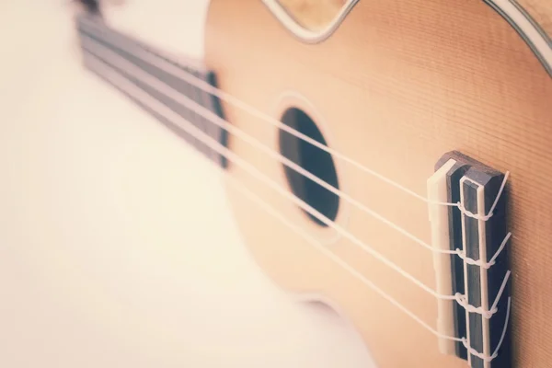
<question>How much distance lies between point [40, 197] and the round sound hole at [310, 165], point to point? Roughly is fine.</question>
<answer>around 18 cm</answer>
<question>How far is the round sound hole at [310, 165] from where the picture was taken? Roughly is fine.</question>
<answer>around 33 cm</answer>
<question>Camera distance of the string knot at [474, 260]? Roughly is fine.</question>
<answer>around 25 cm</answer>
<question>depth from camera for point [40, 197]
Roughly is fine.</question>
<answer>around 45 cm</answer>
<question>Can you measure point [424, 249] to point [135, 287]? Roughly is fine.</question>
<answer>around 18 cm</answer>
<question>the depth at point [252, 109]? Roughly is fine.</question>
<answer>around 33 cm</answer>
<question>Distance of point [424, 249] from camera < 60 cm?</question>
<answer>yes</answer>
